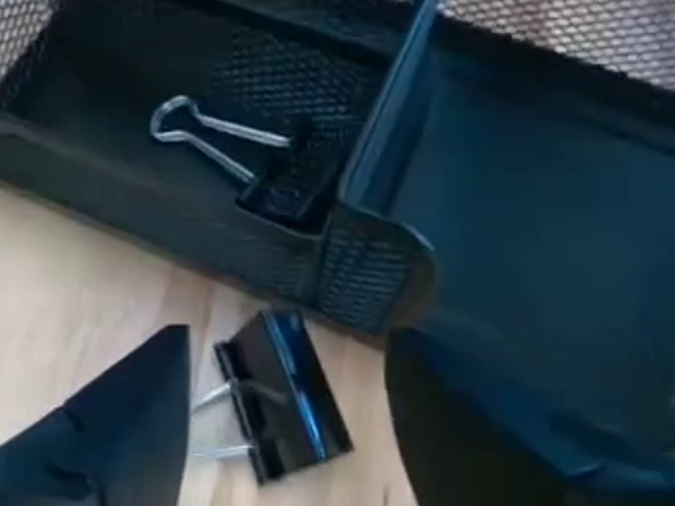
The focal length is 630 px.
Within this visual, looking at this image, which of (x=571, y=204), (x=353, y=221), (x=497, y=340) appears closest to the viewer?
(x=353, y=221)

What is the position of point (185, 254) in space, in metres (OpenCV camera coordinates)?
(-0.037, 0.000, 0.147)

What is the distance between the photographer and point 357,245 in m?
0.116

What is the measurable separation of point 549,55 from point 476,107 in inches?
1.23

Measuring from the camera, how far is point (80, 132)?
0.158 meters

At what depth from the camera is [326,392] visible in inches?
5.62

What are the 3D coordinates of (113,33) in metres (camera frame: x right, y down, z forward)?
(-0.063, -0.062, 0.169)

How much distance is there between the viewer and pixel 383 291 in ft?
0.419

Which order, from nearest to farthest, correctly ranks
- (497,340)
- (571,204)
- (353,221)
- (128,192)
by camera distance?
(353,221) < (128,192) < (497,340) < (571,204)

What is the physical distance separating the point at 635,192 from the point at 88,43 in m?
0.153

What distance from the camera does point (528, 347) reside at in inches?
6.00

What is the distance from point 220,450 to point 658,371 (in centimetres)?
10.0

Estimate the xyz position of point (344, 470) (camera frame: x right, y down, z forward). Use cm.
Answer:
(0.1, 4.7, 13.8)

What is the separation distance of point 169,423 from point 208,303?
0.224ft

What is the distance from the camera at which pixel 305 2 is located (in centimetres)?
18.3

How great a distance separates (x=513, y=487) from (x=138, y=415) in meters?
0.041

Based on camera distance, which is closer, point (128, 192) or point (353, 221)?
point (353, 221)

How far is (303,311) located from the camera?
149 millimetres

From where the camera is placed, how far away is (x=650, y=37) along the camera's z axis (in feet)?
0.668

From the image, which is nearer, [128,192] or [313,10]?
[128,192]

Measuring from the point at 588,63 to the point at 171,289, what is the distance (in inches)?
5.45

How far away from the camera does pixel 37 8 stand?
15.7cm
